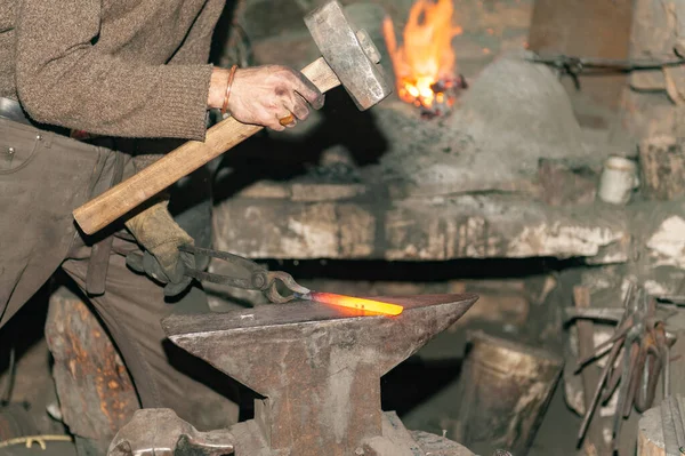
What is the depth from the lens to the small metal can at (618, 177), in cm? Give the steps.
Opposite edges: (618, 156), (618, 204)
Actual size across the view ~ 22.5 cm
Size in the image = 204 - 156 = 48 px
Focal length ~ 880 px
Distance from the camera = focal length * actual size / size in the image = 880 * 22.5 / 48 = 412.5 cm
